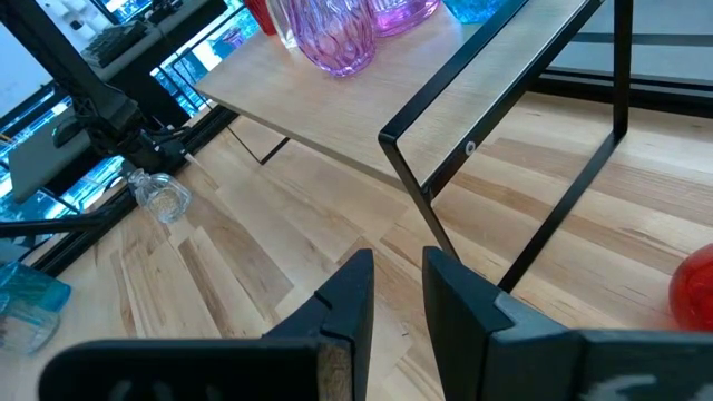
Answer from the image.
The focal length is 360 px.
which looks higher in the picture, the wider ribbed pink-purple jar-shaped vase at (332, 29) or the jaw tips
the wider ribbed pink-purple jar-shaped vase at (332, 29)
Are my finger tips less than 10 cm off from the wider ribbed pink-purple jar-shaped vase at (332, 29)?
no
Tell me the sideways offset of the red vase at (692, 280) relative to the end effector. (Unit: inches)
right: 6.6
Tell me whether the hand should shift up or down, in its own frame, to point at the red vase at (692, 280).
down
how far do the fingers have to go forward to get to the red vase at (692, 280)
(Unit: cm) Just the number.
7.2
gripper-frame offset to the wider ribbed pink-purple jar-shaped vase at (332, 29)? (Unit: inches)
left: 1.2, up: 3.1 and forward: 6.7
